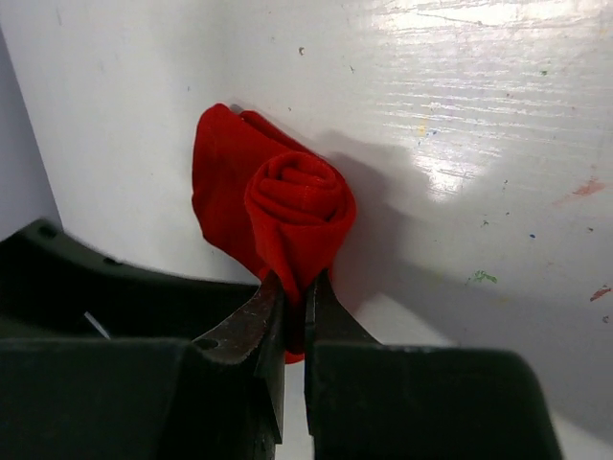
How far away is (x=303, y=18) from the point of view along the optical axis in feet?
0.45

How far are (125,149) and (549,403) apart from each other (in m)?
0.31

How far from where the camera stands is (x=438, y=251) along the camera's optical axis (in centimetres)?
12.6

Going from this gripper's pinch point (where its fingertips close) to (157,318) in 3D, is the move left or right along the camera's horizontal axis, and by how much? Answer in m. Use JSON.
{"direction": "left", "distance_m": 0.074}

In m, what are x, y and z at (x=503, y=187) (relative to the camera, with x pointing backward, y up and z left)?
(-0.105, 0.011, -0.053)

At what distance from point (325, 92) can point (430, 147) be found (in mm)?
46

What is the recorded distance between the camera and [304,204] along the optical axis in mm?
128

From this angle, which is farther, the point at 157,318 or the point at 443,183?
the point at 157,318

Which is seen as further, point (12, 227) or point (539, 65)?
point (12, 227)

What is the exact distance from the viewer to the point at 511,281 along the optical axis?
0.11m

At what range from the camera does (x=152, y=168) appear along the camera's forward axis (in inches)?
10.54

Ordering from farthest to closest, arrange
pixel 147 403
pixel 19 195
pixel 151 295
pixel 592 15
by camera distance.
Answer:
pixel 19 195
pixel 151 295
pixel 592 15
pixel 147 403

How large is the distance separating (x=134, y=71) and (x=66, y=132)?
0.692 feet

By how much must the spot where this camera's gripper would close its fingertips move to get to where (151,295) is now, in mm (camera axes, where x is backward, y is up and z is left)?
(-35, -15, 75)

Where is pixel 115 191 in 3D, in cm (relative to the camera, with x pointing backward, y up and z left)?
(-34.1, 3.4, 18.1)

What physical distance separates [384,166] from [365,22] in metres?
0.05

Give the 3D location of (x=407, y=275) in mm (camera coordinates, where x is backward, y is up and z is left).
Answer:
(-138, -17, -34)

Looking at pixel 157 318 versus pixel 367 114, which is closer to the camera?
pixel 367 114

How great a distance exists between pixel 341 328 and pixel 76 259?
151 mm

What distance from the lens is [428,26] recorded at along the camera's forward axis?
106 millimetres

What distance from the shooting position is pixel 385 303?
15.1 centimetres

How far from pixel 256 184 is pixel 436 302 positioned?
0.08m

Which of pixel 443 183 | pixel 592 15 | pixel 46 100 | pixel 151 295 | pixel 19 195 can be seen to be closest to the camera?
pixel 592 15

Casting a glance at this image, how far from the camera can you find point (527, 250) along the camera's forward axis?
106 millimetres

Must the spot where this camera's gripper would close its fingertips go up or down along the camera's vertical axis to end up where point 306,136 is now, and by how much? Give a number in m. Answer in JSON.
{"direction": "up", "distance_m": 0.056}

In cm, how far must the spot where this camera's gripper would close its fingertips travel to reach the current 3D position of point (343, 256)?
2.1

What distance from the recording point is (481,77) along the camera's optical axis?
0.10 m
